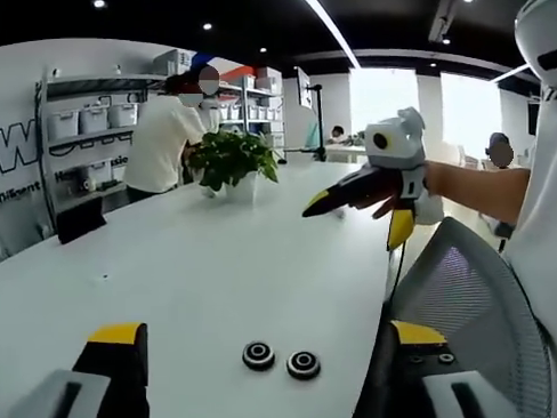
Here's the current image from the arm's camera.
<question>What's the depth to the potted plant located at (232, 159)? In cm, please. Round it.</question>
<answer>91 centimeters</answer>
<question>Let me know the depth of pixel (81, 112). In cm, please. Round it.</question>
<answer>147 centimeters</answer>
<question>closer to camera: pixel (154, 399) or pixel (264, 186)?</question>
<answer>pixel (154, 399)</answer>
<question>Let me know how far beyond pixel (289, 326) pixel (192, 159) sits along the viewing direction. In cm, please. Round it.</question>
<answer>57 centimeters</answer>
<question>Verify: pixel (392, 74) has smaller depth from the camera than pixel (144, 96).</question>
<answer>no</answer>
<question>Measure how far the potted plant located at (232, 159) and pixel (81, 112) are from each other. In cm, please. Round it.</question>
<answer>179 centimeters</answer>
